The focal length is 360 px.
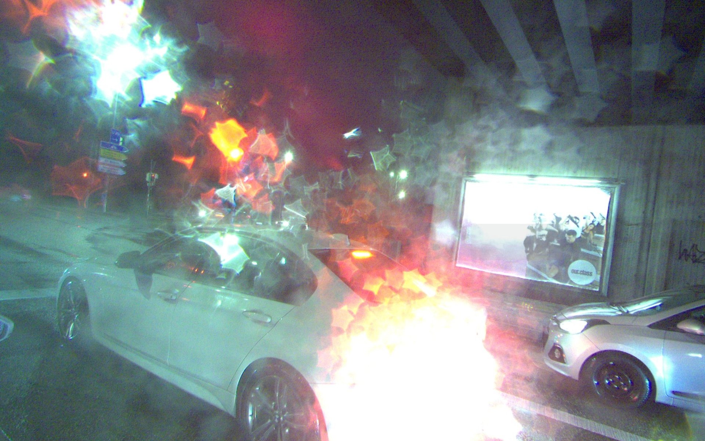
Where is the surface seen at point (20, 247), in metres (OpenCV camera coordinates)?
(-7.96, 0.40, 8.64)

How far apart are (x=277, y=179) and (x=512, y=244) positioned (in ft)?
205

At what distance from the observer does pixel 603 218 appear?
912cm

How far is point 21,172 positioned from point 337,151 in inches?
1825

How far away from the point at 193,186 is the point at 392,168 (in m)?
30.8

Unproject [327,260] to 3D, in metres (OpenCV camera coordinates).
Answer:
(-0.20, 0.22, 2.71)

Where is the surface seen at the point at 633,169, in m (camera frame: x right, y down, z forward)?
(6.90, -1.44, 8.95)

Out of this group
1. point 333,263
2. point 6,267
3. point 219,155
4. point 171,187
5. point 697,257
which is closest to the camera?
point 333,263

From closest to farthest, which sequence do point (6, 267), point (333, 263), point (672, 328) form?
point (333, 263) < point (672, 328) < point (6, 267)

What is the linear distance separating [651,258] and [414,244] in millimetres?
7056

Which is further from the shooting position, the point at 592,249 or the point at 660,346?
the point at 592,249

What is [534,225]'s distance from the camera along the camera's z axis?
9.89 m

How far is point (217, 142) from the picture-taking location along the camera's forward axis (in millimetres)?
60695

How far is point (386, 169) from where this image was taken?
3608 cm

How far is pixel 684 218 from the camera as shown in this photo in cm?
843

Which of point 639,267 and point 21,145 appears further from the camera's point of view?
point 21,145

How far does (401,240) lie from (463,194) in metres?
4.20

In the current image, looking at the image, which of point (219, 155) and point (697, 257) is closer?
point (697, 257)

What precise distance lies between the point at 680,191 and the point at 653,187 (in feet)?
1.64

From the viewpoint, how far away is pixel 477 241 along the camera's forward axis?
10592 mm

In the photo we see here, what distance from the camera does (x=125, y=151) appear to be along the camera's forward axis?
25.1 meters

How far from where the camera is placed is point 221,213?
25470 mm

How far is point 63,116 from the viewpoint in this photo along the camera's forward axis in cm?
4554
